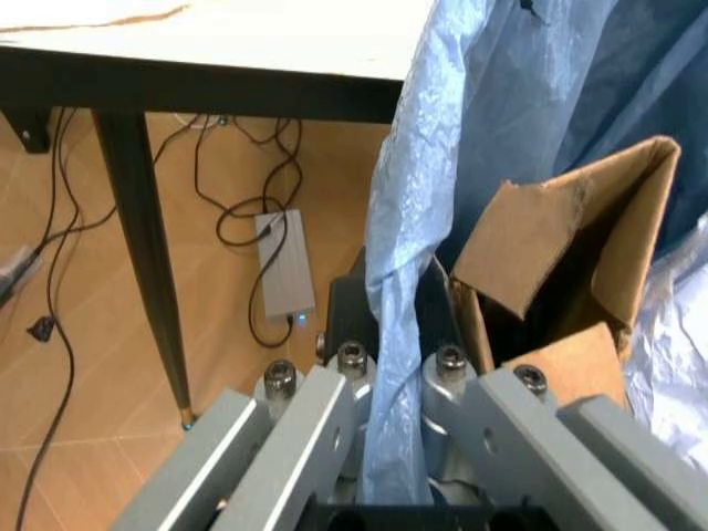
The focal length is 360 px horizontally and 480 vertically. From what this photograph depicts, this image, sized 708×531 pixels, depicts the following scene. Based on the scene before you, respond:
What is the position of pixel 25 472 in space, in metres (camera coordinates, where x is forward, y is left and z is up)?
(0.782, 0.716, -0.333)

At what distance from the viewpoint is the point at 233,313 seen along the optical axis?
3.228 ft

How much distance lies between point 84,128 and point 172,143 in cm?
27.8

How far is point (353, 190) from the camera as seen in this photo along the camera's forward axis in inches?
48.61

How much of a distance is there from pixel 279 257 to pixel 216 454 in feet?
3.259

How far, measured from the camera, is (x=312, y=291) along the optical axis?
1023 millimetres

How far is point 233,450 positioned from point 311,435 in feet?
0.058

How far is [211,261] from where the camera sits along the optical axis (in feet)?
3.403

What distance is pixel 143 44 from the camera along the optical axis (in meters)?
0.236

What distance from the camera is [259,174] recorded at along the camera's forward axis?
1.194 metres

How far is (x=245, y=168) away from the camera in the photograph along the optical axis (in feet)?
3.927

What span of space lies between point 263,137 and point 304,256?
42.2 cm

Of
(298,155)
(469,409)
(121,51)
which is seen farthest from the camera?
(298,155)

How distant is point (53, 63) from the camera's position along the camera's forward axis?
228 mm

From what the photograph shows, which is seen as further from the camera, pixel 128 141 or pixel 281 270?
pixel 281 270

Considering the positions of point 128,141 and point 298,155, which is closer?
point 128,141

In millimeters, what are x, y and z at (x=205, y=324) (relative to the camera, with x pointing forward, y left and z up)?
(963, 395, -111)

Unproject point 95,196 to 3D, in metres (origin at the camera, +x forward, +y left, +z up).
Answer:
(1.073, 0.775, 0.167)

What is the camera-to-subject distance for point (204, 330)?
3.140 ft

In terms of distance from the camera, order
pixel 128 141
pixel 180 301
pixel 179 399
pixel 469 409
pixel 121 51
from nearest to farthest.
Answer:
pixel 469 409 < pixel 121 51 < pixel 128 141 < pixel 179 399 < pixel 180 301

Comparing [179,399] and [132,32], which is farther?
[179,399]

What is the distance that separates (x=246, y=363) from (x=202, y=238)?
0.330m

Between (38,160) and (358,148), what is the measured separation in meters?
1.020
